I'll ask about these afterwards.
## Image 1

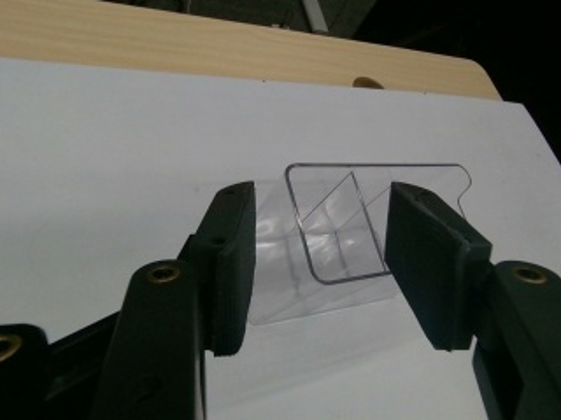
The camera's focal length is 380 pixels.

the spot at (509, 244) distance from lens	37.4 cm
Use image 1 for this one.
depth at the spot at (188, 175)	27.9 cm
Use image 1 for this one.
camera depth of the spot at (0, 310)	20.6 cm
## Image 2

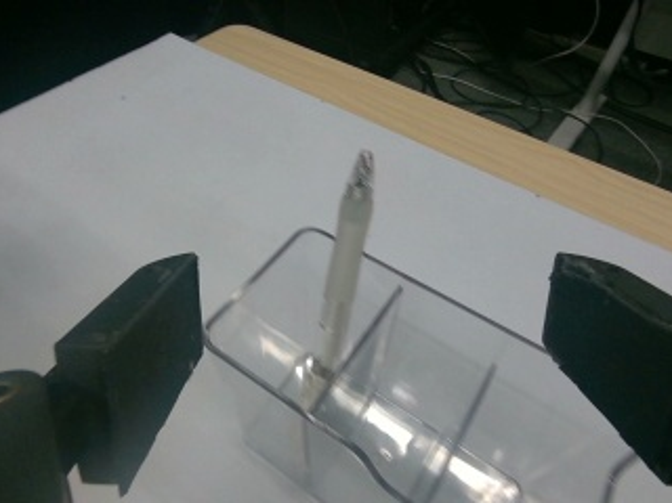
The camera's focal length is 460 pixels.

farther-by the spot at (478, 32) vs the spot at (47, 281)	151.8 cm
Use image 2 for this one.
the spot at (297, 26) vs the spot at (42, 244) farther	The spot at (297, 26)
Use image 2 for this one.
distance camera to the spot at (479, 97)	153.5 cm
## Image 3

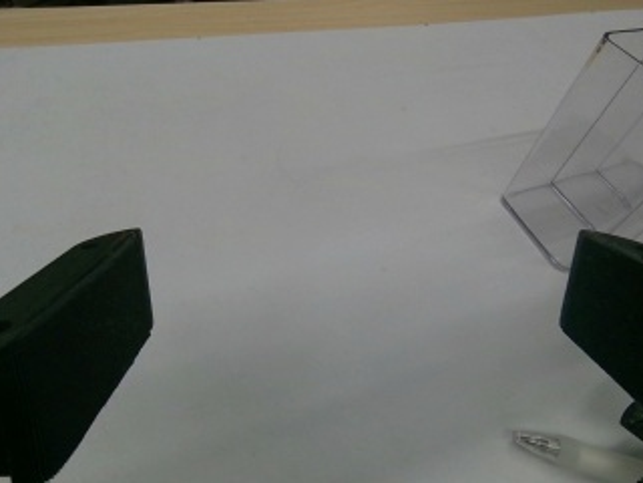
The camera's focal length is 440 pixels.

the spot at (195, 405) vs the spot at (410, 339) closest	The spot at (195, 405)
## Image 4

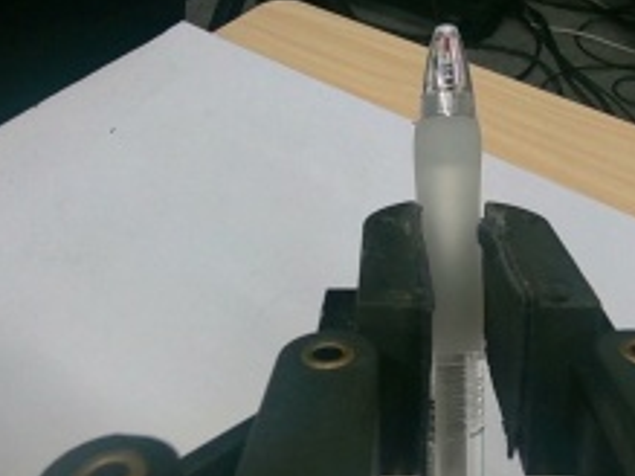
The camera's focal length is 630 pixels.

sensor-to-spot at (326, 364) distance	7.0 cm
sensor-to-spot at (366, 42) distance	45.8 cm
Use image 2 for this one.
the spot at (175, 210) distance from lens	31.8 cm
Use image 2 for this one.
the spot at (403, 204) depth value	32.8 cm
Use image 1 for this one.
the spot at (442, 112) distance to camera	42.8 cm
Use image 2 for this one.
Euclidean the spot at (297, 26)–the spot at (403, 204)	135.2 cm
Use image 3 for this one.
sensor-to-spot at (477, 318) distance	21.0 cm
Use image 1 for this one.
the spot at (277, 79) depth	38.5 cm
